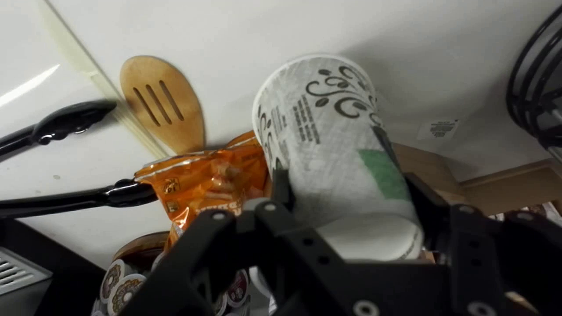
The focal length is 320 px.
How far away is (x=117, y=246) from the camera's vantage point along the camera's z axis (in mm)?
428

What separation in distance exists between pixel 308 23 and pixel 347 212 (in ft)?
0.564

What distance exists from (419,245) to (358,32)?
0.580 feet

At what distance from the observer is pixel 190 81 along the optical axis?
276 mm

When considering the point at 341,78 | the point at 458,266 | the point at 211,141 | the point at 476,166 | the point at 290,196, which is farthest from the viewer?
the point at 476,166

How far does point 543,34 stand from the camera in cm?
25.9

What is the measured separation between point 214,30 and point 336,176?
0.555 ft

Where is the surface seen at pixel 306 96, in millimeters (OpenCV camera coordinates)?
(13, -36, 184)

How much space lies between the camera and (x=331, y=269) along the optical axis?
0.083 metres

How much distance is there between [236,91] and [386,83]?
0.435 feet

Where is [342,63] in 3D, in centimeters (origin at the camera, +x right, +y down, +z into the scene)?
(3.7, -6.1, 20.4)

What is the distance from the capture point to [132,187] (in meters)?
0.330

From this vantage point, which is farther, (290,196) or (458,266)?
(290,196)

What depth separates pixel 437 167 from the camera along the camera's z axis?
33.3cm

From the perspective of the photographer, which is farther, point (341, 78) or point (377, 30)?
point (377, 30)

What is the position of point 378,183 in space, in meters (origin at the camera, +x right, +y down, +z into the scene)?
(0.041, 0.010, 0.139)

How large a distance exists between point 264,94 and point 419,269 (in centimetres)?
14.9

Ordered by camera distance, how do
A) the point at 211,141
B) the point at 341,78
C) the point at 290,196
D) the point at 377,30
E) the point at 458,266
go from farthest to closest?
the point at 211,141, the point at 377,30, the point at 341,78, the point at 290,196, the point at 458,266

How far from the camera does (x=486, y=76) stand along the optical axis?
0.286 meters

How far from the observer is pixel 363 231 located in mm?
140

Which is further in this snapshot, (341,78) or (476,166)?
(476,166)

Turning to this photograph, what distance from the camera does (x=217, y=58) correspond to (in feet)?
0.863

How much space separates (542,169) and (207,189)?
0.361m
